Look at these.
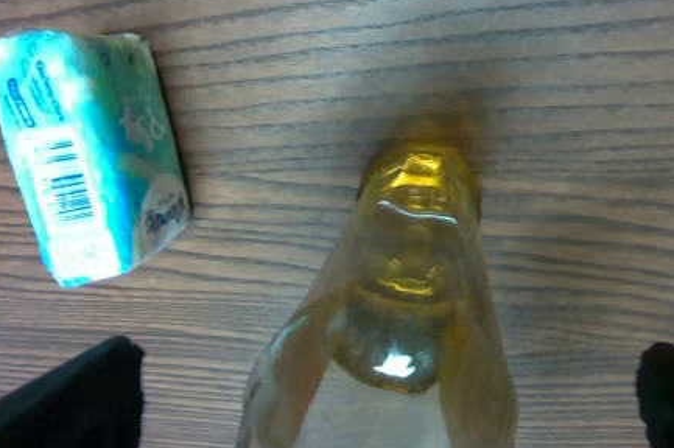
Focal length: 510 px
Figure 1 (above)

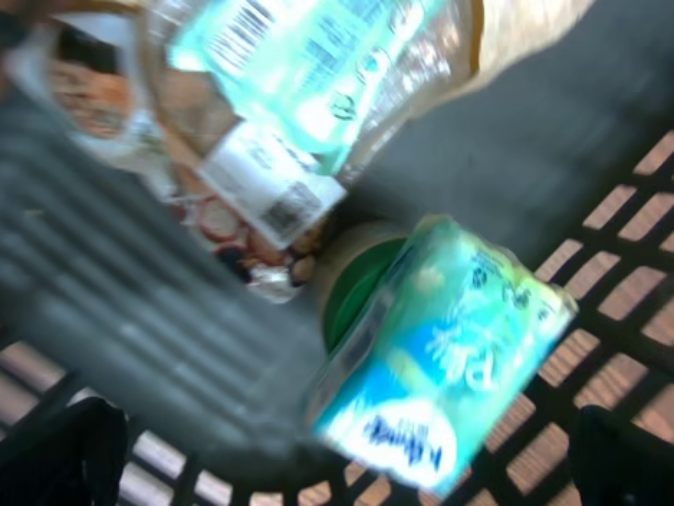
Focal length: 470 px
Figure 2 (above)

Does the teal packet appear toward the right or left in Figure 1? Left
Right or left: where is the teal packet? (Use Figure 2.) Right
